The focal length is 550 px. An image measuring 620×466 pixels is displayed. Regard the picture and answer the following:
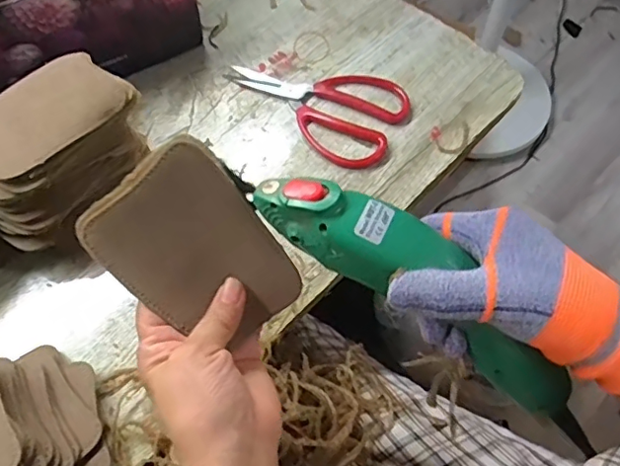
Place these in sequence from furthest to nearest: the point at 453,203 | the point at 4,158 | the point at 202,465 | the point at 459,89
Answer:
the point at 453,203 → the point at 459,89 → the point at 4,158 → the point at 202,465

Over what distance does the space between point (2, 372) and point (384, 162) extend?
1.177ft

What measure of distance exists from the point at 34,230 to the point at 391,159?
31.9cm

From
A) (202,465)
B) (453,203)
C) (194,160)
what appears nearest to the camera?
(202,465)

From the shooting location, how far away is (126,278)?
13.00 inches

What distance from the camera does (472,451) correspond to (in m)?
0.446

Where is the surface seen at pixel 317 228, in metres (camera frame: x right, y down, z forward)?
(0.004, -0.002, 0.292)

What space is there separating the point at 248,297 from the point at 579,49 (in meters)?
1.364

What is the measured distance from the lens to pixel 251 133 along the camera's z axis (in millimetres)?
551

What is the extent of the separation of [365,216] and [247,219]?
0.242ft

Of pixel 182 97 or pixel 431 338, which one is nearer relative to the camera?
pixel 431 338

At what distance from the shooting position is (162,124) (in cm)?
55.4

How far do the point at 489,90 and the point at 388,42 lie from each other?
0.125 meters

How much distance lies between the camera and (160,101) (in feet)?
1.878

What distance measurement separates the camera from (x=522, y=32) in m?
1.447

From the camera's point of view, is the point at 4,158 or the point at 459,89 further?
the point at 459,89

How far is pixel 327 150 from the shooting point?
53.2 centimetres

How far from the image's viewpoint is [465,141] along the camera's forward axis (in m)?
0.535

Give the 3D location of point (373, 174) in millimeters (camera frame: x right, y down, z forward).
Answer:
(60, -55, 521)

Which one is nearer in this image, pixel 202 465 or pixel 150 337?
pixel 202 465

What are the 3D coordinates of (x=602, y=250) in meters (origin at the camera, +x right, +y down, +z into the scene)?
(0.592, 0.035, 1.115)

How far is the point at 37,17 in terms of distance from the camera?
48.7cm

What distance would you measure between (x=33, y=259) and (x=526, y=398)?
0.409 m
